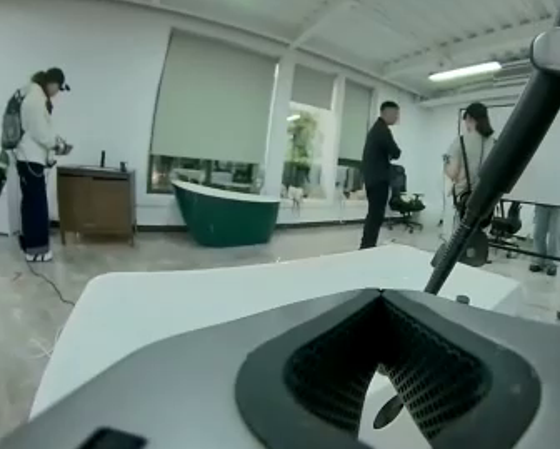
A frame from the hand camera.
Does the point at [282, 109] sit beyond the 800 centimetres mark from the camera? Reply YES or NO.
NO.
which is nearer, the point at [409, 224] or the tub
The tub.
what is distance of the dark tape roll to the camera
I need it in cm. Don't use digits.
Can't see any dark tape roll.
